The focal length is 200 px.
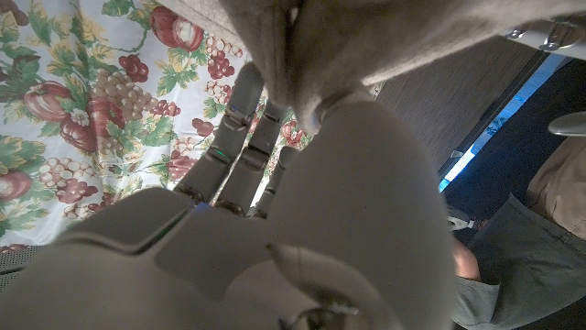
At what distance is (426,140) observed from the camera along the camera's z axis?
6.104ft

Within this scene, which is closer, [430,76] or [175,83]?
[175,83]

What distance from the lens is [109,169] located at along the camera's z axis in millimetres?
447

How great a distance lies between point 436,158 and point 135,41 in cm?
218.1

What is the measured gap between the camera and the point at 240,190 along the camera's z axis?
0.109 m

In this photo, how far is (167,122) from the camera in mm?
472

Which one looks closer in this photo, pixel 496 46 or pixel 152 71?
pixel 152 71

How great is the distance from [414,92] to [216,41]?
1881 mm

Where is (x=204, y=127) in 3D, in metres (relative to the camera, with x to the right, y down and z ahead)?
(-0.238, -0.107, 0.541)

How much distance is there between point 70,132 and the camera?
404 millimetres

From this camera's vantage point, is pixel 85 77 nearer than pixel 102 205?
Yes

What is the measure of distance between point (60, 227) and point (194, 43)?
0.485 m

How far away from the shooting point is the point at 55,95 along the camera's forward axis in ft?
1.194

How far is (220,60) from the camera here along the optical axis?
0.480m

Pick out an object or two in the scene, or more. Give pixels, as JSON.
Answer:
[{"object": "fabric", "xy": [385, 37]}]

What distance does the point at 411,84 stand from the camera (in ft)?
5.926

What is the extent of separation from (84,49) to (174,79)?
0.132 metres

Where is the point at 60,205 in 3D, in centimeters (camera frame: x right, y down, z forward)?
(-50.9, 6.9, 44.5)
